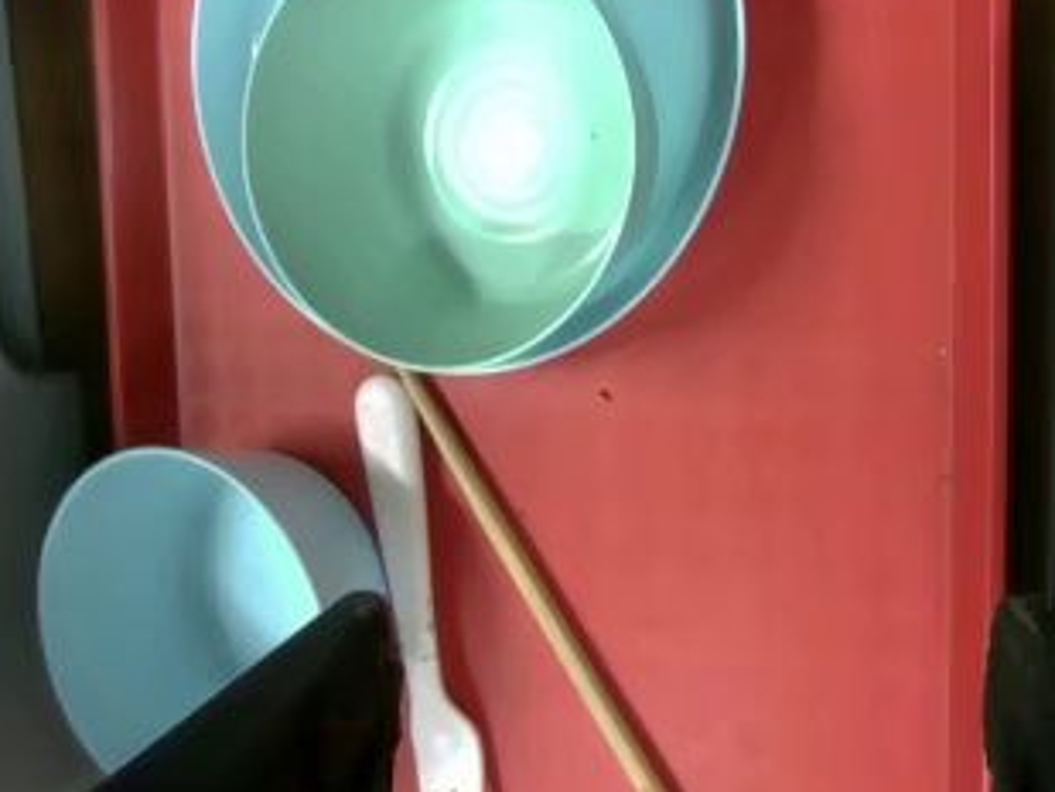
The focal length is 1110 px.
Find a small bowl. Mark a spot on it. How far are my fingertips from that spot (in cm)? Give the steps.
Where the fingertips would meet: at (687, 646), depth ≈ 9.5 cm
Small bowl: at (203, 551), depth ≈ 38.8 cm
Forward = object depth − fingertip depth = 38.8 − 9.5 = 29.3 cm
Right of the fingertips ≈ -17.1 cm
Down from the fingertips ≈ 7.5 cm
Distance = √(forward² + right² + down²) = √(29.3² + (-17.1)² + 7.5²) = 34.7 cm
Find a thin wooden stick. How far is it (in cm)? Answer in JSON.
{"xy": [619, 725], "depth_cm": 33.4}
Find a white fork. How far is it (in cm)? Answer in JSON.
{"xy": [445, 739], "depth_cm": 35.4}
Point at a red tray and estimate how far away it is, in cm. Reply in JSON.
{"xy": [742, 462], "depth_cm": 31.6}
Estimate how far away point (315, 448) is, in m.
0.371
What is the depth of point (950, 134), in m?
0.289
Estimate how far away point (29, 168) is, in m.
0.412
